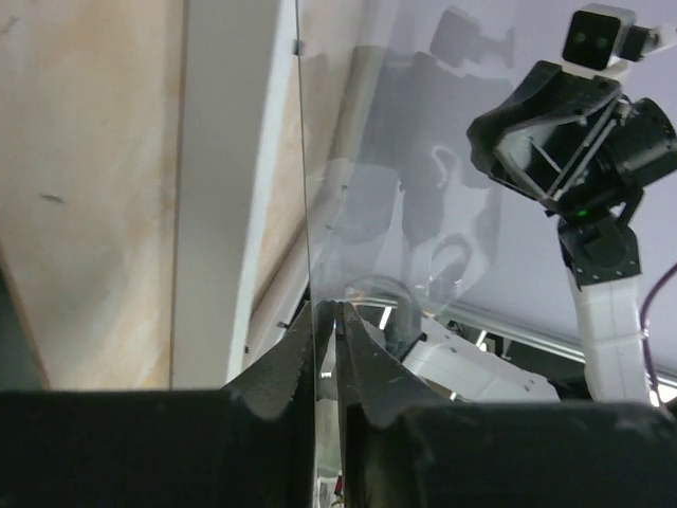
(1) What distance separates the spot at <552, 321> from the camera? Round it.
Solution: I'd estimate 94 centimetres.
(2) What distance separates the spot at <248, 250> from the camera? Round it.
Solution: I'd estimate 16 centimetres.
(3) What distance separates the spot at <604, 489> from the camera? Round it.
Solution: I'd estimate 3 centimetres.
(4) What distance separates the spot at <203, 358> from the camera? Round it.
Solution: I'd estimate 19 centimetres.
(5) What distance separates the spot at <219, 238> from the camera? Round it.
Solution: I'd estimate 15 centimetres.
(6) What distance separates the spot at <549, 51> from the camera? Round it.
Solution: I'd estimate 59 centimetres.
